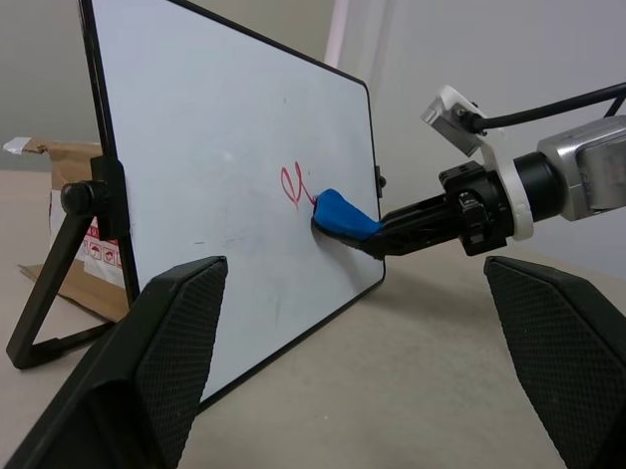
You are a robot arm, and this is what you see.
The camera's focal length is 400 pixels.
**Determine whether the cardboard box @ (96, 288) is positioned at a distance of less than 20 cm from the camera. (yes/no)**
no

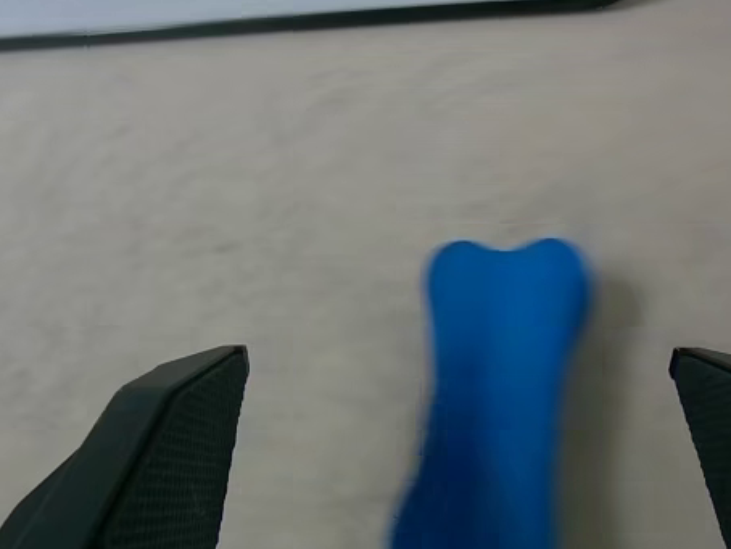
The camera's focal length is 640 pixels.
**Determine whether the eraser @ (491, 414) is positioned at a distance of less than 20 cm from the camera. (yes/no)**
yes

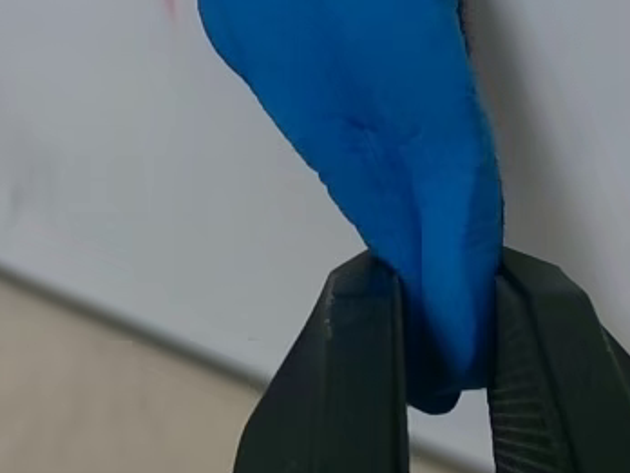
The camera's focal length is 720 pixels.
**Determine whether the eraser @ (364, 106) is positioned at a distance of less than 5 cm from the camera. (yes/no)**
no

